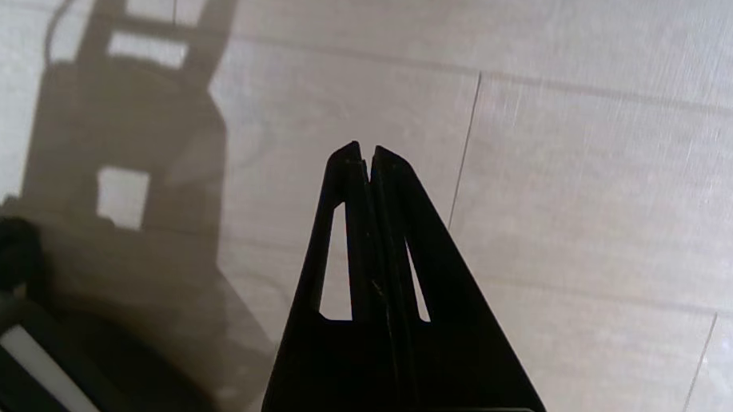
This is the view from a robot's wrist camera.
the point at (33, 274) depth estimate (mm): 476
camera-to-point at (484, 195) distance (mm): 503
the point at (590, 204) depth estimate (mm): 507
the point at (307, 159) depth (from camera) (mm): 489
camera depth of the point at (185, 354) (mm): 539
distance from camera to the point at (231, 245) (mm): 510
measured depth of the point at (536, 241) (mm): 516
